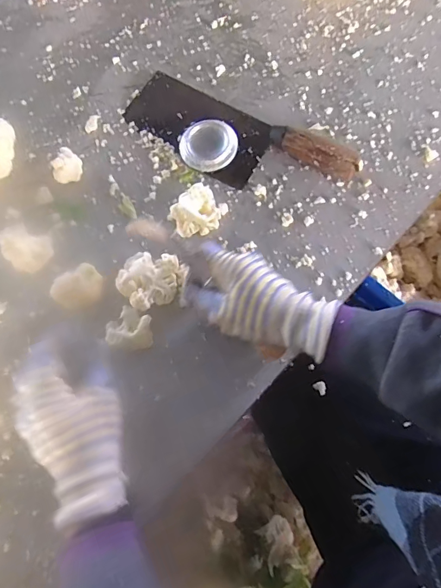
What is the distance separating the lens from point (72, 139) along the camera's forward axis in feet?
1.578

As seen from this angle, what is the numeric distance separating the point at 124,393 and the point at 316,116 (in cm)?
37.2

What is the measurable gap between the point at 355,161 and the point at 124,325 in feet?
0.929

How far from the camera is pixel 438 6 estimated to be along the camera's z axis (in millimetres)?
526

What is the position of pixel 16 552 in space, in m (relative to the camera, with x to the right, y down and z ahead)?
(-0.171, 0.217, 0.352)

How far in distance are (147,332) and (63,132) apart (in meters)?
0.266

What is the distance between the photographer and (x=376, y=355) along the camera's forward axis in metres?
0.309

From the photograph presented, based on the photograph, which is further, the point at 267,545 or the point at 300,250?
the point at 267,545

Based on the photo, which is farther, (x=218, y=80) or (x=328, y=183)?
(x=218, y=80)

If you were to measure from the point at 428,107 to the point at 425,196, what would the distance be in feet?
0.386

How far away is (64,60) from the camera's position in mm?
518

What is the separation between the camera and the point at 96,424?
31.1cm

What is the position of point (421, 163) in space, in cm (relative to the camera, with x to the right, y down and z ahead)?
(22.1, -14.3, 46.2)

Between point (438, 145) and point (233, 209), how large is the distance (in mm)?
239

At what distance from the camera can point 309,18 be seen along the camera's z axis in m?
0.531

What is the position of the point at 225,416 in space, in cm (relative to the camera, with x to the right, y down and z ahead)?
(0.4, 11.3, 38.9)

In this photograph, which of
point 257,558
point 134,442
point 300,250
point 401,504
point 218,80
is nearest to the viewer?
point 401,504

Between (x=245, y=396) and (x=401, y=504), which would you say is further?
(x=245, y=396)

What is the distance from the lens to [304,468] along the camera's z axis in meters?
0.442

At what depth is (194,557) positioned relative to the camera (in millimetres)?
555

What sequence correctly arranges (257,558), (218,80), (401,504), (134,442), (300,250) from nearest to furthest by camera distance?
(401,504), (134,442), (300,250), (218,80), (257,558)

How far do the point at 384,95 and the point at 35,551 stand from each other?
58.4 cm

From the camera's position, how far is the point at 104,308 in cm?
41.0
